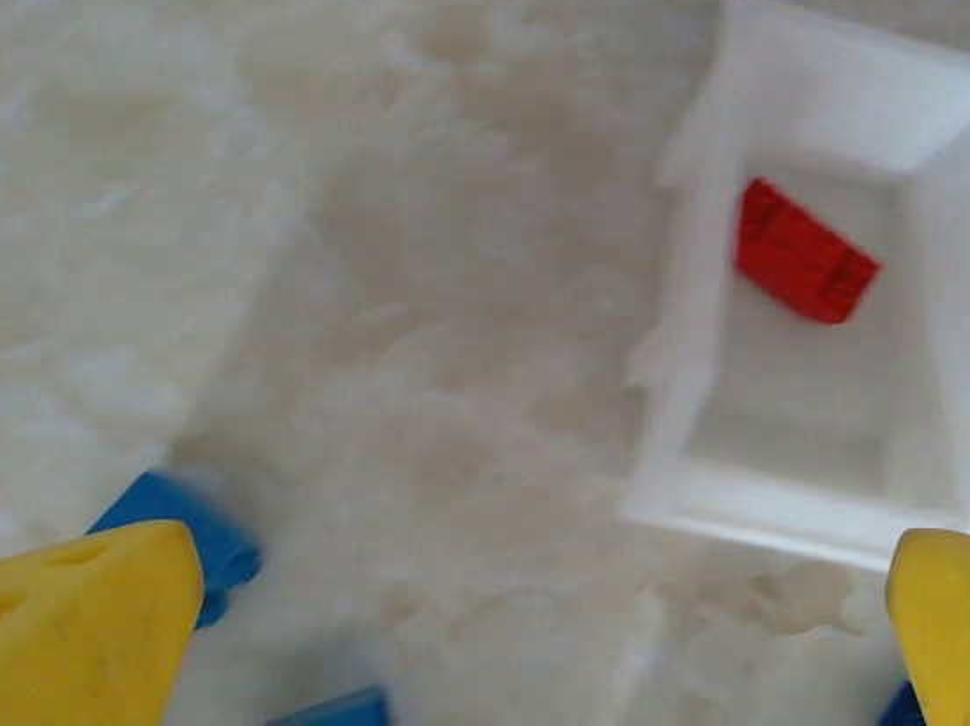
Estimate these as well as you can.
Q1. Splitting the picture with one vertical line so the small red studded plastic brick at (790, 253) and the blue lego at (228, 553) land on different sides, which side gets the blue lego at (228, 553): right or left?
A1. Left

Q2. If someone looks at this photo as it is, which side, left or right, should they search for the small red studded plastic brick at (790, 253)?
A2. Right

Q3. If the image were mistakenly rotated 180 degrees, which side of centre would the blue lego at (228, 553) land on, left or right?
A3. Right

